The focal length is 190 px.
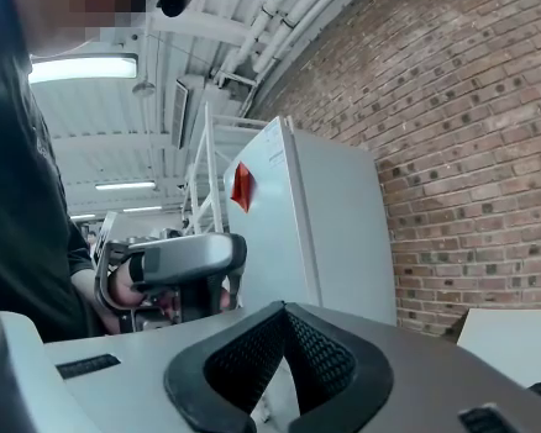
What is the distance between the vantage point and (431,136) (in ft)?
1.83

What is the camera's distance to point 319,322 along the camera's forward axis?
0.08 metres

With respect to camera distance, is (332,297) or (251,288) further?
(251,288)

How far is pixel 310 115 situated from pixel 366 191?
0.77m

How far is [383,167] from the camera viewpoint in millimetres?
773

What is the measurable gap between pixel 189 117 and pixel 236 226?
5.616 feet

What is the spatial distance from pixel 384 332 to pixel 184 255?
12.4cm

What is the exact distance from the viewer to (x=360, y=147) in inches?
34.12

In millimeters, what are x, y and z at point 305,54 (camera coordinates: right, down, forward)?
(246, -1217, 1106)

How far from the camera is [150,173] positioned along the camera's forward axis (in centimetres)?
308.2

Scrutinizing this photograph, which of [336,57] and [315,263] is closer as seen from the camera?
[315,263]

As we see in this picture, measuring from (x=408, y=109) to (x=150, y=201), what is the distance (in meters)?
4.11

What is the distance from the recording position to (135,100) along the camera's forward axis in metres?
1.57

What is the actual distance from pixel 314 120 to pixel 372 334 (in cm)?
128.5

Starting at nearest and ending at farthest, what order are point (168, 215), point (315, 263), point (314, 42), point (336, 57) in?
point (315, 263) < point (336, 57) < point (314, 42) < point (168, 215)

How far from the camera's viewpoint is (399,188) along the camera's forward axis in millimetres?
717

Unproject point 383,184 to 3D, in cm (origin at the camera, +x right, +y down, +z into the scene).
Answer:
(53.5, -15.1, 78.4)

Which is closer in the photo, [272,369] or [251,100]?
[272,369]

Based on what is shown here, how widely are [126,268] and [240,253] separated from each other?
109mm

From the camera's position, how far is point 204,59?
4.442ft

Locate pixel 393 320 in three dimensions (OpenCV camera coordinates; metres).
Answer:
(0.554, 0.485, 0.692)

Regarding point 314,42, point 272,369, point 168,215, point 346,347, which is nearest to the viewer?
point 346,347

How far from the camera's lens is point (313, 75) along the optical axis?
1.08 metres
